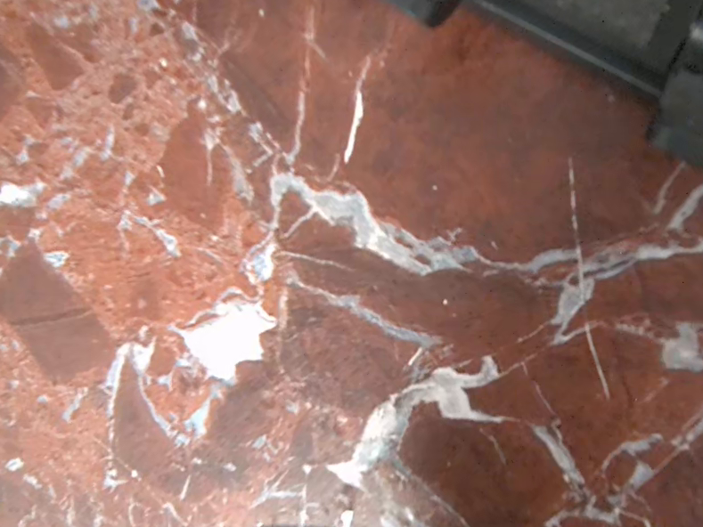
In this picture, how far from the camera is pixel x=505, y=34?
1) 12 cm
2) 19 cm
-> 1
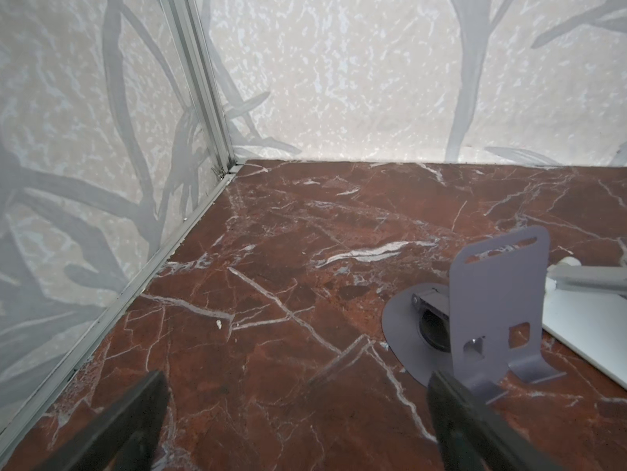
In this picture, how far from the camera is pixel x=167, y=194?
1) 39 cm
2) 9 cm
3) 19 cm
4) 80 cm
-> 1
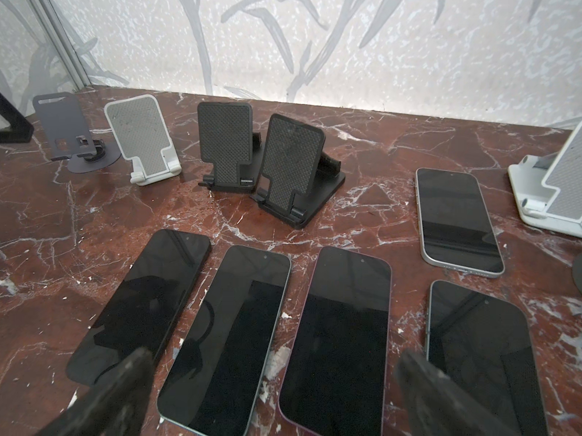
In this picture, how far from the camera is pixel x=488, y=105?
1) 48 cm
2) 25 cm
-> 1
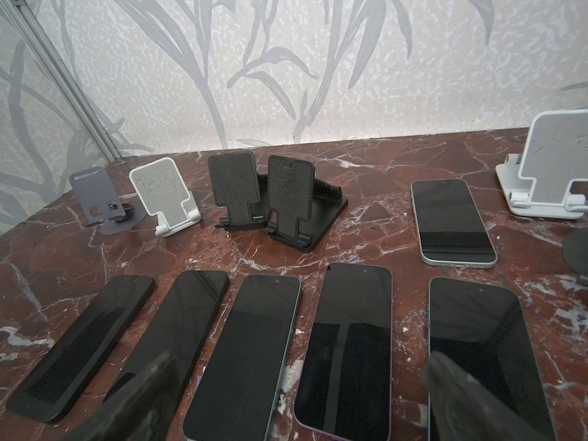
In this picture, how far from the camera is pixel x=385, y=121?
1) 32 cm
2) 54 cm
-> 2
